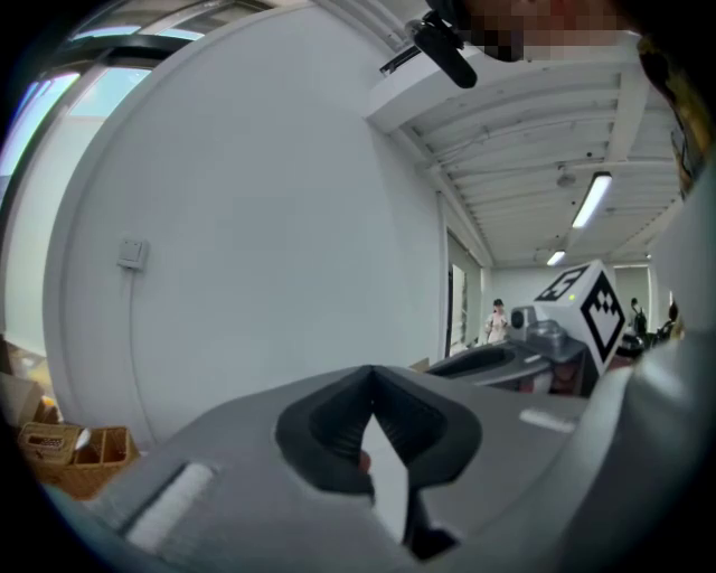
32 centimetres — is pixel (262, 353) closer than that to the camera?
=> Nope.
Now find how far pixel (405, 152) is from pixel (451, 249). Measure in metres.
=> Straight line: 1.759 metres.
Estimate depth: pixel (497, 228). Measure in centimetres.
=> It's roughly 265.7 centimetres from the lens.
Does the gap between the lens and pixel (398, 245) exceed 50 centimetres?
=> Yep.
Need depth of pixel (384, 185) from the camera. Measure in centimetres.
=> Its depth is about 103.4 centimetres.
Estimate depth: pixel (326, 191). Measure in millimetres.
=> Pixel (326, 191) sits about 724 millimetres away.
